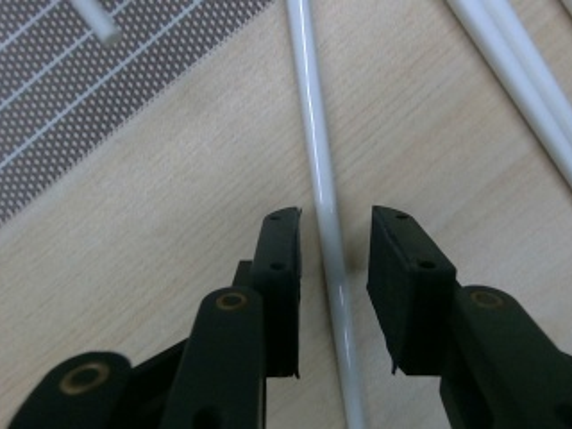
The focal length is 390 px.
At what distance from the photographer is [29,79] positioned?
0.115 metres

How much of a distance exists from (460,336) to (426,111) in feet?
0.236

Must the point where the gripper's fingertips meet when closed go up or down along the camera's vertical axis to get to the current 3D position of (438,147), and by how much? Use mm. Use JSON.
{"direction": "up", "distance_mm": 28}

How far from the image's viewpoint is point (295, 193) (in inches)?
4.57

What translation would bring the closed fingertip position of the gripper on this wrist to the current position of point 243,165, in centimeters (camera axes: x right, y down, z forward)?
(-2.8, -2.2, 0.3)

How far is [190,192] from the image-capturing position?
0.117 m

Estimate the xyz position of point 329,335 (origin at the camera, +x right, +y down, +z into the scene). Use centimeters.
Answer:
(1.4, 3.7, 11.9)

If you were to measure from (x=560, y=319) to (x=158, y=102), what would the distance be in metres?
0.140

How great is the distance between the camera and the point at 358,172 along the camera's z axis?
4.54 inches

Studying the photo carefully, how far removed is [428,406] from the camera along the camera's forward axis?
12.0 centimetres

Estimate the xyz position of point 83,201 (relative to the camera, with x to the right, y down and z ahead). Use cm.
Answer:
(-6.0, -0.4, 11.8)

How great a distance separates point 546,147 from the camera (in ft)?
0.368

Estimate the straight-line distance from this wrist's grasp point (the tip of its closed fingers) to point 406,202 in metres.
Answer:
0.024

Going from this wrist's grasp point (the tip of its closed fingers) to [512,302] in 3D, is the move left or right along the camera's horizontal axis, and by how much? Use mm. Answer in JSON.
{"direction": "right", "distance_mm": 25}

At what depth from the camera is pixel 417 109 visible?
114mm

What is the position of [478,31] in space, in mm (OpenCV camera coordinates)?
(55, -53, 109)

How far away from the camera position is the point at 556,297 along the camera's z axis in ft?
0.383

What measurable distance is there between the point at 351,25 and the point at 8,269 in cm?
12.5

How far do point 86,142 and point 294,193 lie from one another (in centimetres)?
6.3

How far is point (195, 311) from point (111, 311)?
0.083 ft

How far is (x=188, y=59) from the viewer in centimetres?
11.4

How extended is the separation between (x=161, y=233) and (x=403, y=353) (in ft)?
0.253
